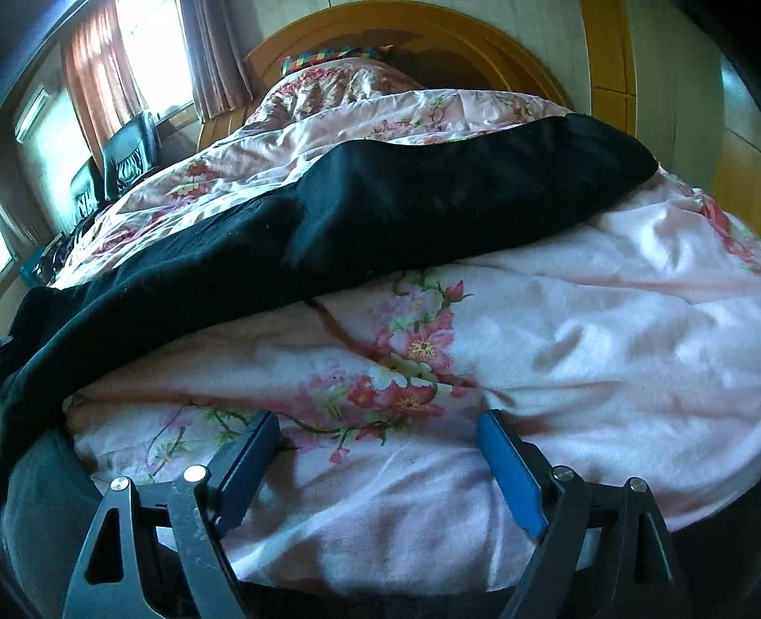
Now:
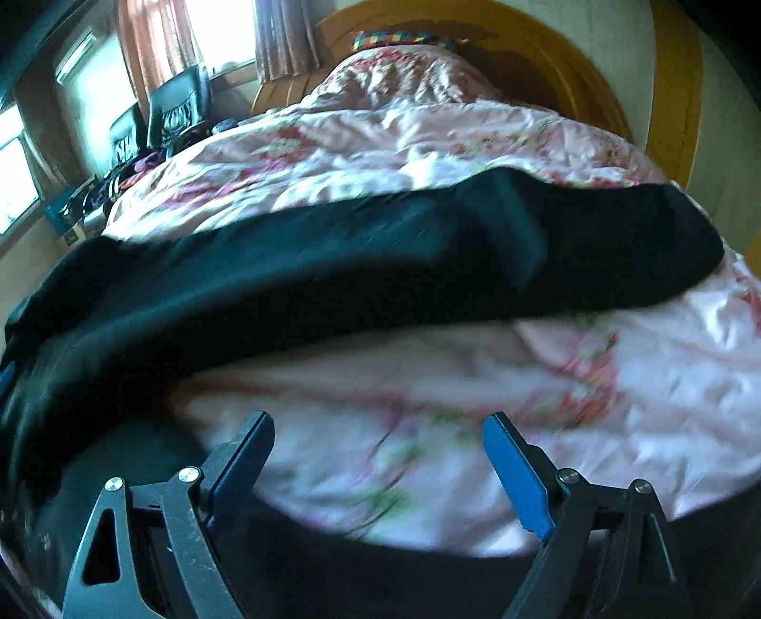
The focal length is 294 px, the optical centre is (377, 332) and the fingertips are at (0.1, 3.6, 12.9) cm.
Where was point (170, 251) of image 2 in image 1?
[85, 294]
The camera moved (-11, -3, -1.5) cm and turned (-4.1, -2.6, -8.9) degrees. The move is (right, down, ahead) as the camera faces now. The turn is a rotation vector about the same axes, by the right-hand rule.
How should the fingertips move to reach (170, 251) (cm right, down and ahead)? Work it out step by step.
Match in image 1: (85, 294)
Lens distortion: too large to triangulate
Depth by eye ≈ 22.7 cm
Right of the camera ≈ -20.3 cm
Down from the camera ≈ -7.9 cm
Offset = (right, down, depth) − fingertips = (-20.3, -7.9, 22.7) − (0.1, 3.6, 12.9) = (-20.4, -11.5, 9.8) cm
Between the fingers? no
